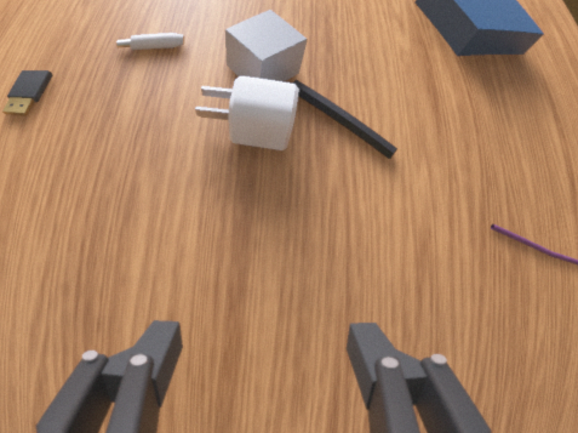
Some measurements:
Give the two-axis move, ignoring depth, that centers the gripper on the driver bit. Round it. -> 4 centimetres right, 7 centimetres up
what's the forward distance to the driver bit from the fingertips along the approach axis
Round it. -> ~10 centimetres
How much left-right adjustment before the fingers are lined up with the plug at pixel (27, 91)? Round it. -> 16 centimetres left
Where does the plug at pixel (152, 41) sit relative to the end effector, in its frame, along all three axes? Round it. -> 7 centimetres left, 13 centimetres up, 12 centimetres forward
